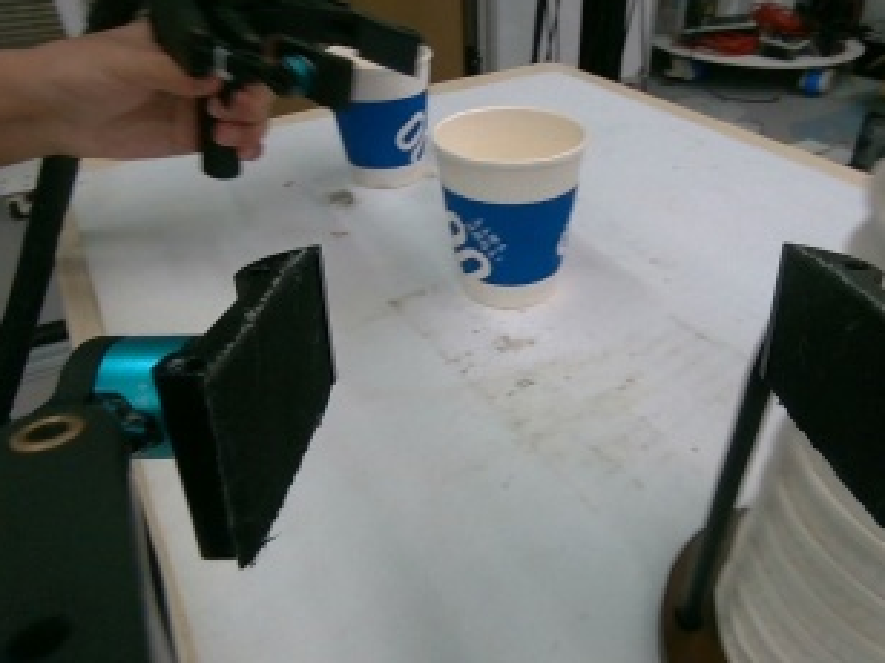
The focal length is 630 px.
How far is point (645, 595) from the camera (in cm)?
21.6
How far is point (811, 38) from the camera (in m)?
2.92
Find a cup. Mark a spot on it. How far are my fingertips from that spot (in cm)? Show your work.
Where the fingertips would meet: at (549, 353), depth ~ 11.2 cm
Cup: at (481, 139), depth ~ 34.1 cm
Forward = object depth - fingertip depth = 34.1 - 11.2 = 22.9 cm
Right of the fingertips ~ -1.9 cm
Down from the fingertips ~ -10.4 cm
Straight-line distance = sqrt(forward**2 + right**2 + down**2) = sqrt(22.9**2 + (-1.9)**2 + (-10.4)**2) = 25.2 cm
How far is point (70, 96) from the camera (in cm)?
31.7
